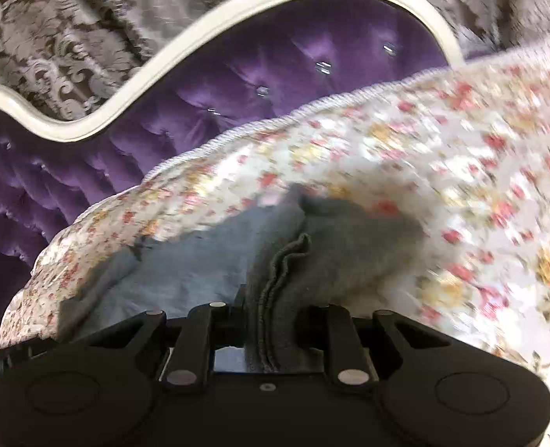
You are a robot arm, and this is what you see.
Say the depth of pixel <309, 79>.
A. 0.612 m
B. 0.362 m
B

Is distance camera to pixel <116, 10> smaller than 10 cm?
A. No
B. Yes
A

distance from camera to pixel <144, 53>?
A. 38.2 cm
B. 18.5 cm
A

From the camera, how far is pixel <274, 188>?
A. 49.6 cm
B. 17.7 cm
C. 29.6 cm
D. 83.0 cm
C

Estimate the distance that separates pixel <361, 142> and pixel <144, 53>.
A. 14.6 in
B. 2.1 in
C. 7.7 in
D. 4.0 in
A

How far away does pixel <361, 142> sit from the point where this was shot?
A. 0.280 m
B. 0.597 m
A

